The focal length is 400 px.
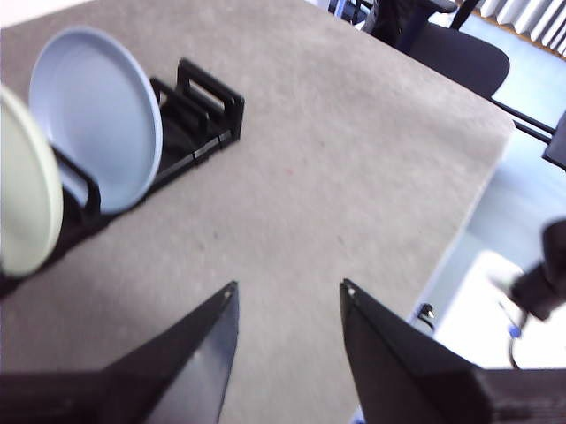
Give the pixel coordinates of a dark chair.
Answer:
[455,53]

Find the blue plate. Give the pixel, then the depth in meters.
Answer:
[98, 116], 0.456 meters

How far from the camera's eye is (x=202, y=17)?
810 millimetres

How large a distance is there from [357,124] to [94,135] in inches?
16.64

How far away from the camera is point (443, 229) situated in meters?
0.591

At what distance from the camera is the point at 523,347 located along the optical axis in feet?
1.632

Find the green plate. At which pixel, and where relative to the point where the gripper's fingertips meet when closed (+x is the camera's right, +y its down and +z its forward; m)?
(26, 199), offset (-0.255, -0.040, 0.259)

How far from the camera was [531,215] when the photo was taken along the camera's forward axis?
178.6 centimetres

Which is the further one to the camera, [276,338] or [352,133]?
[352,133]

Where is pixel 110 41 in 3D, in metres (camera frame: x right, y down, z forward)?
(-0.181, -0.174, 0.408)

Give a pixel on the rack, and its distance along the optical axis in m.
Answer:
(199, 132), 0.561 m

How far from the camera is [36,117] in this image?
46.8cm

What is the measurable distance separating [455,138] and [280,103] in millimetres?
321

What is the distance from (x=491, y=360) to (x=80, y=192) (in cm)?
52.2

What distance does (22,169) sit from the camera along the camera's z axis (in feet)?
1.251

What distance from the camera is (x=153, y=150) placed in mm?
434

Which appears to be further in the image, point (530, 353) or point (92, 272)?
point (530, 353)

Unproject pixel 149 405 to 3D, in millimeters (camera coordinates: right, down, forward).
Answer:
(-23, 32, 67)

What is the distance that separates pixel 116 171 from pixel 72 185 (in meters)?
0.060

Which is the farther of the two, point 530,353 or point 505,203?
point 505,203

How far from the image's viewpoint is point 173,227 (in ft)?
1.650
